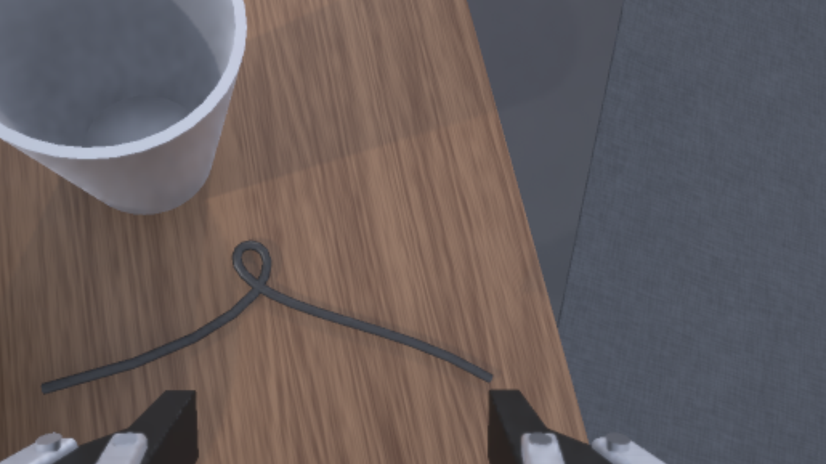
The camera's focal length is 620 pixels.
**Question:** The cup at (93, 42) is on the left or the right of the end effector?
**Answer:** left

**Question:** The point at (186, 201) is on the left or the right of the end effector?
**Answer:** left

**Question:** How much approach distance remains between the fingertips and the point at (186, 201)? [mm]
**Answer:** 115

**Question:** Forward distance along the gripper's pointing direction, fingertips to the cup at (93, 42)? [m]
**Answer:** 0.08

